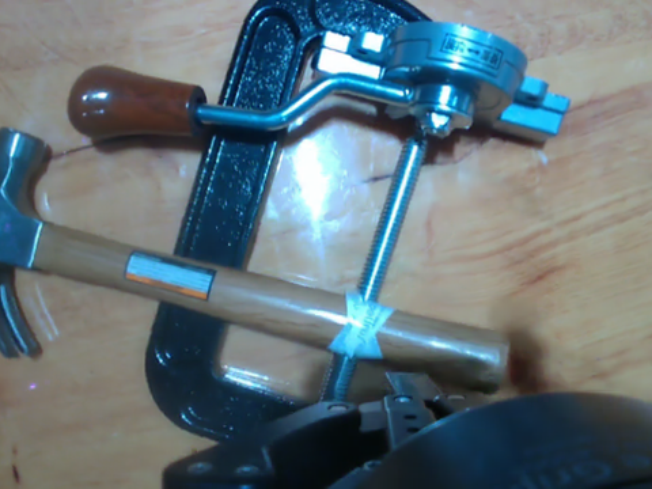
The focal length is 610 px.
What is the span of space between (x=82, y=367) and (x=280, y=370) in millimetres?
129

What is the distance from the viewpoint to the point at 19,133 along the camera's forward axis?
1.223 ft

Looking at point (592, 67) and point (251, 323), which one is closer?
point (251, 323)

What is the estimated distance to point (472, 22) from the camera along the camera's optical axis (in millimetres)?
401

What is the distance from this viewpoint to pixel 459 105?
1.090 feet

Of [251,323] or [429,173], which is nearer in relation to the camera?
[251,323]

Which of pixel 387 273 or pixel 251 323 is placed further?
pixel 387 273

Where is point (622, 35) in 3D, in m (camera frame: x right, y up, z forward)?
(0.189, 0.133, 0.402)

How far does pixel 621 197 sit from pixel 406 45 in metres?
0.18

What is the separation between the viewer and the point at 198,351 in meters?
0.38

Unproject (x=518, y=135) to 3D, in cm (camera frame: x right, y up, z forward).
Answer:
(12.0, 6.8, 39.1)

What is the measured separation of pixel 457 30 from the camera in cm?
30.8

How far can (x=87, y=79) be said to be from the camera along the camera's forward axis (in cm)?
35.1

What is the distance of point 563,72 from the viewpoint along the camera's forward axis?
40.2 cm

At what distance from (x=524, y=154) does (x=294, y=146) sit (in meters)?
0.15

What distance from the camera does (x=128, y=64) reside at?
1.306ft

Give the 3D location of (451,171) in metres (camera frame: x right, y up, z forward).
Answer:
(0.081, 0.047, 0.400)

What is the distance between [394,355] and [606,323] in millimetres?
149

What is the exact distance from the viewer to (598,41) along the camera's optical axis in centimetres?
40.2

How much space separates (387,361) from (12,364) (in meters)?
0.24

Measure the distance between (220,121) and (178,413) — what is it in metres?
0.18
